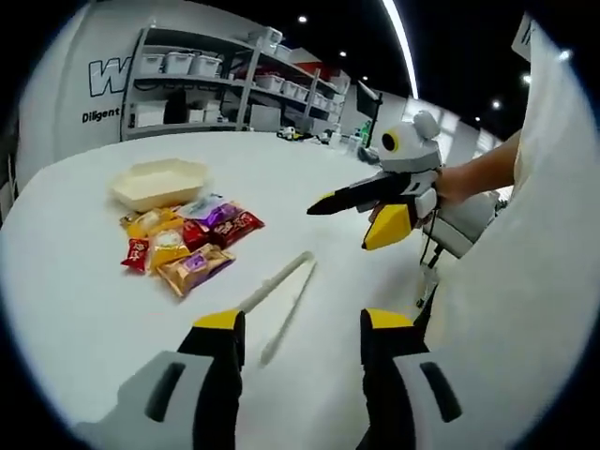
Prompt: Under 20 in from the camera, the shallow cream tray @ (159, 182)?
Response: Yes.

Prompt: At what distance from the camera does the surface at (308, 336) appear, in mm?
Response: Looks like 159 mm.

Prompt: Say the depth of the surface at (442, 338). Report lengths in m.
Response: Roughly 0.163 m.

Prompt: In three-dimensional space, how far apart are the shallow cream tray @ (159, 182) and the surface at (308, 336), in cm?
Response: I'd say 38.9 cm.

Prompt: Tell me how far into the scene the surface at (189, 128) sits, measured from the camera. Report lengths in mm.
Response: It's 2169 mm away.

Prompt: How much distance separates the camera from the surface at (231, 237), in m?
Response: I'd say 0.239 m.

